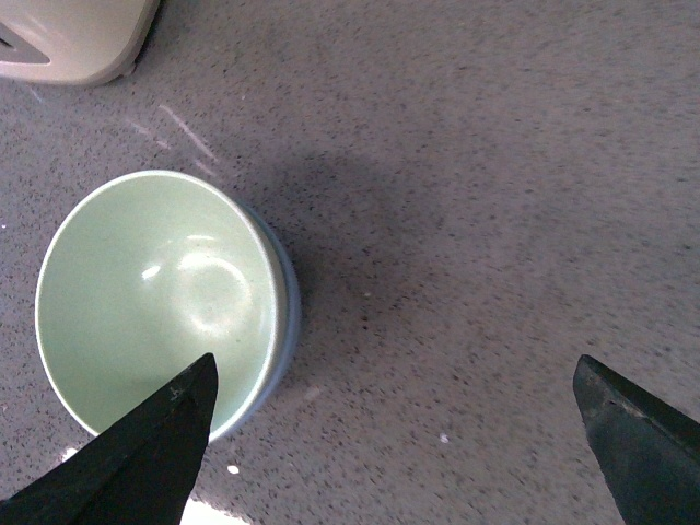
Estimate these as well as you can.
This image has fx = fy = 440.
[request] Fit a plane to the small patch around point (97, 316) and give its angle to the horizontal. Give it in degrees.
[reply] 76°
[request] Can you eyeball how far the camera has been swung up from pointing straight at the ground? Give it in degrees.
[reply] 16°
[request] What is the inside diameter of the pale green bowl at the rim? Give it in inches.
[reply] 4.6 inches
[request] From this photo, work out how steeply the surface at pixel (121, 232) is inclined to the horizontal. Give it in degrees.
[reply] 81°
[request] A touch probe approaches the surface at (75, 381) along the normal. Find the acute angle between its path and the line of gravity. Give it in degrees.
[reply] 77°
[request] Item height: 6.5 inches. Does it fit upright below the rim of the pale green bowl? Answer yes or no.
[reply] no
